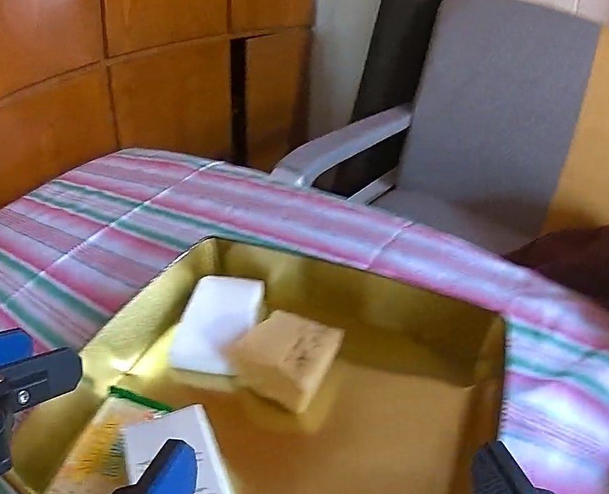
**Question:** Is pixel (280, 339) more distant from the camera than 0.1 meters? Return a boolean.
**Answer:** true

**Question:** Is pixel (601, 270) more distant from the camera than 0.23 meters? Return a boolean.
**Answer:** true

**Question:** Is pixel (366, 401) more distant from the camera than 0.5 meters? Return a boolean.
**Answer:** false

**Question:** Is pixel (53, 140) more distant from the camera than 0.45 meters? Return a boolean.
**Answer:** true

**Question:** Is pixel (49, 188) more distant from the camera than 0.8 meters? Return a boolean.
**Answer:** false

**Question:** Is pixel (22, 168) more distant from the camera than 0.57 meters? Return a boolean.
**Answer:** true

